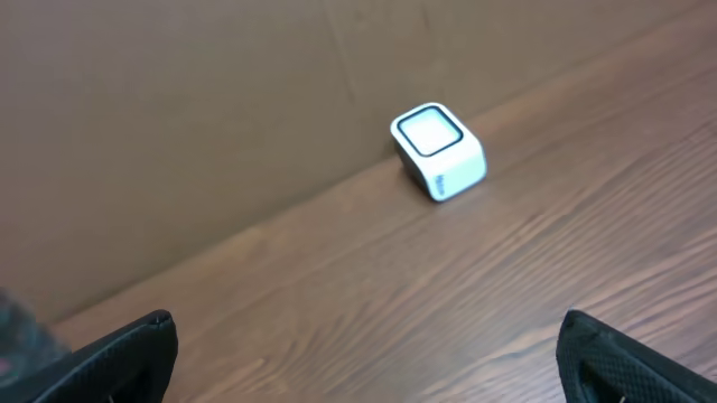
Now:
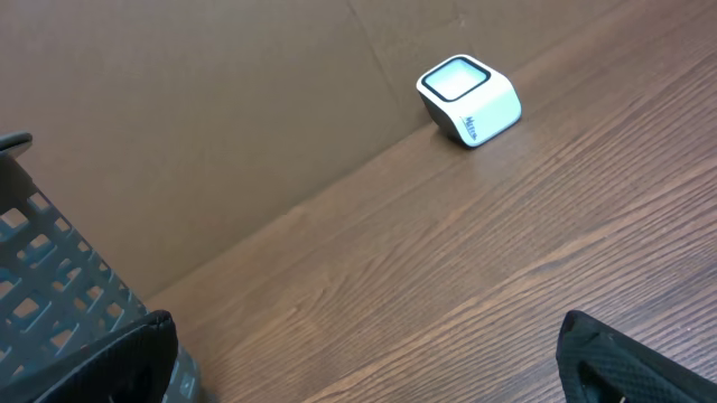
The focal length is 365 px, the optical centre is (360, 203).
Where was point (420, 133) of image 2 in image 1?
[385, 167]
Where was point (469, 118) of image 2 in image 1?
[441, 176]
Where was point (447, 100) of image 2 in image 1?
[421, 154]
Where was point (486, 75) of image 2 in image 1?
[459, 134]
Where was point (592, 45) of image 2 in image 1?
[547, 108]
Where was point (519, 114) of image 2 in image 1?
[483, 174]
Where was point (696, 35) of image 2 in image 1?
[631, 129]
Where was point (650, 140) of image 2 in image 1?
[594, 237]
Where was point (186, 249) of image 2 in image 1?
[125, 262]
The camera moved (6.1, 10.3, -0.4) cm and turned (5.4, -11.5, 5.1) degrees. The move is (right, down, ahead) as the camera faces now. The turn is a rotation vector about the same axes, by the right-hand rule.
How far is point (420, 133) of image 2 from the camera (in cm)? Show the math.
Same point in image 1: (385, 167)
Lens distortion: small
With the camera's turn undone = (385, 167) rotated by (-5.4, 11.5, -5.1) degrees = (458, 195)
Shift in y = 195 - 133 = 62 px
Pixels from centre = 195 - 203 = -8 px
Depth = (focal length × move down - pixels from centre × move ahead) / shift = (365 × 10.3 - (-8) × (-0.4)) / 62 = (3759.5 - 3.2) / 62 = 3756.3 / 62 = 60.6 cm
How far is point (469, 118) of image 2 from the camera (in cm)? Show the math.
Same point in image 1: (441, 176)
Lens distortion: small
With the camera's turn undone = (441, 176) rotated by (-5.4, 11.5, -5.1) degrees = (521, 199)
Shift in y = 199 - 118 = 81 px
Pixels from centre = 199 - 203 = -4 px
Depth = (focal length × move down - pixels from centre × move ahead) / shift = (365 × 10.3 - (-4) × (-0.4)) / 81 = (3759.5 - 1.6) / 81 = 3757.9 / 81 = 46.4 cm
